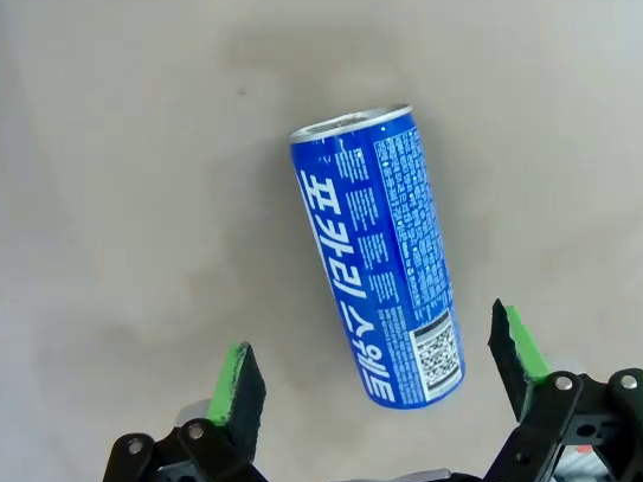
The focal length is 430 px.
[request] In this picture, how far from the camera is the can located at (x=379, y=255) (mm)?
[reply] 159mm
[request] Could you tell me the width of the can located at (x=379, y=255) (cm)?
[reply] 4.9cm
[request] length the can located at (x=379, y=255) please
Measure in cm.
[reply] 13.6cm
